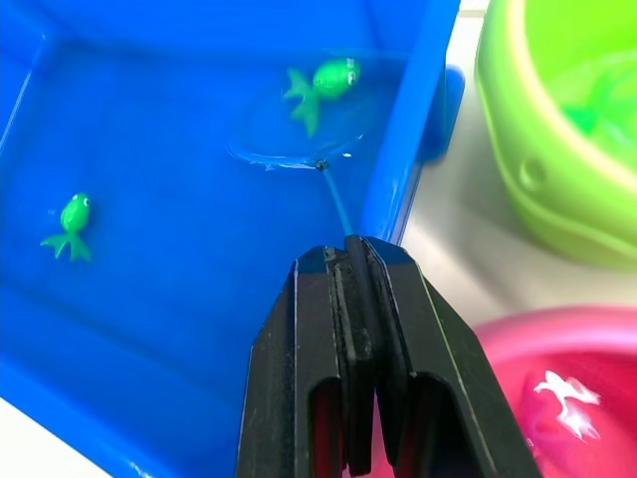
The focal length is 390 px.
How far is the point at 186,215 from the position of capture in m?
0.21

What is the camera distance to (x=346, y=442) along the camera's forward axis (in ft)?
0.20

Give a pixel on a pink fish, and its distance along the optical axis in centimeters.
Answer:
(561, 389), 14.2 centimeters

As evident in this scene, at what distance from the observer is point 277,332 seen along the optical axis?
6.4cm

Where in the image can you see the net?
[289, 153]

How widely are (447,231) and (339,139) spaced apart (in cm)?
6.7

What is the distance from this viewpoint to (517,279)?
0.556ft

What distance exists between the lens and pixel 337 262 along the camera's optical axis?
0.259 feet

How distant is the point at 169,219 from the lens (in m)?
0.21

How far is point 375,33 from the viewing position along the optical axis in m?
0.17

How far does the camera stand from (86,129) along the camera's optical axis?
0.26 meters

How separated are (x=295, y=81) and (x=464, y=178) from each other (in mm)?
97

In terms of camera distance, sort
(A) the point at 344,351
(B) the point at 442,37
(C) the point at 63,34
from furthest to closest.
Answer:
(C) the point at 63,34
(B) the point at 442,37
(A) the point at 344,351

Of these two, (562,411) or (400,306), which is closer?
(400,306)

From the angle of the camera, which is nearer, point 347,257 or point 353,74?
point 347,257

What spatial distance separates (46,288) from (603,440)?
0.30 m

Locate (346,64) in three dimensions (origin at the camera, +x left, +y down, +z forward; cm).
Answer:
(-1.4, -8.2, 18.7)

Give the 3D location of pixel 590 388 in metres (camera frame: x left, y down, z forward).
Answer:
(-0.099, 0.056, 0.139)

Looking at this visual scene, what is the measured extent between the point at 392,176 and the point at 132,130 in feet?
0.64
